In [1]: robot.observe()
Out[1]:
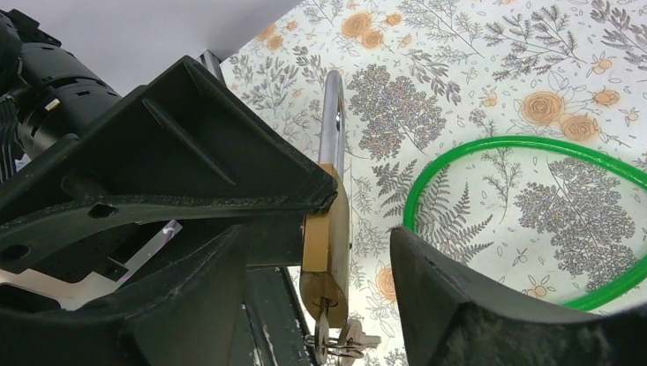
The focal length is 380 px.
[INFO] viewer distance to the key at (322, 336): 142 mm
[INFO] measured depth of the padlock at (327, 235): 128 mm
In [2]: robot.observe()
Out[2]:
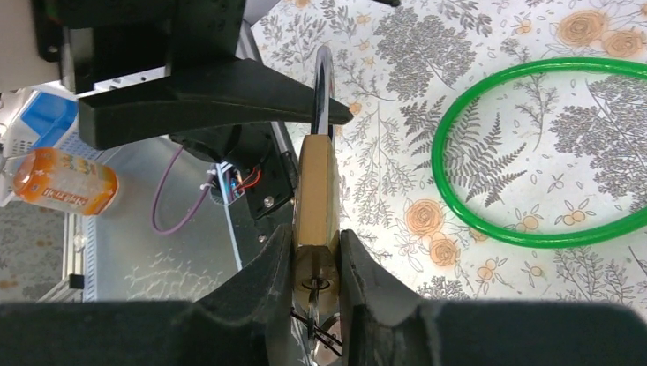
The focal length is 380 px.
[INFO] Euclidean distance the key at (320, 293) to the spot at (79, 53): 128 mm
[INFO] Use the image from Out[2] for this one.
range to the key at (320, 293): 130 mm
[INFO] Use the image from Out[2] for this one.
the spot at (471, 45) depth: 429 mm
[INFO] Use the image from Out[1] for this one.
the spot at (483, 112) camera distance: 426 mm
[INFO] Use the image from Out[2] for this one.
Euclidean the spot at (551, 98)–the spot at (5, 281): 2308 mm
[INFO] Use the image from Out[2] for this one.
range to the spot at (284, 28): 625 mm
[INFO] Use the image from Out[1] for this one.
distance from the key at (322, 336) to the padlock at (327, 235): 43 mm
